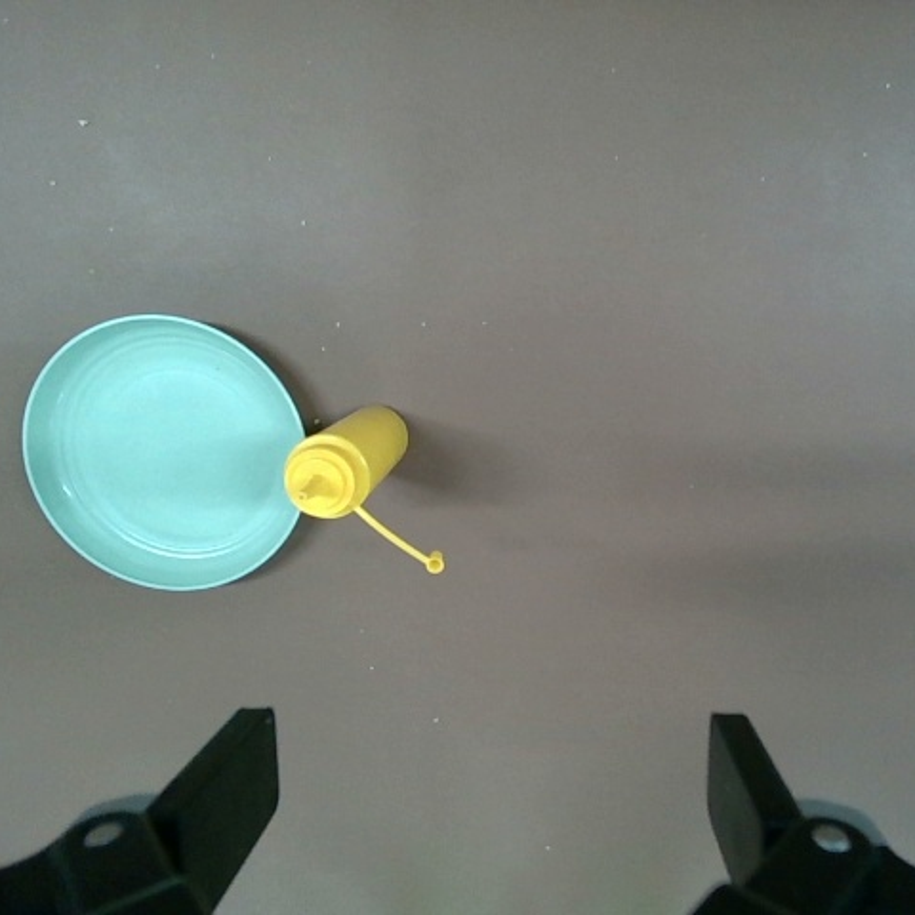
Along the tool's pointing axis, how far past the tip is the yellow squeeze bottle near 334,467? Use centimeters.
23.3 centimeters
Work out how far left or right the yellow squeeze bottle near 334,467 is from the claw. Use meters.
0.100 meters left
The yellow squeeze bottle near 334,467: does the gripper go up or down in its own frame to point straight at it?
up
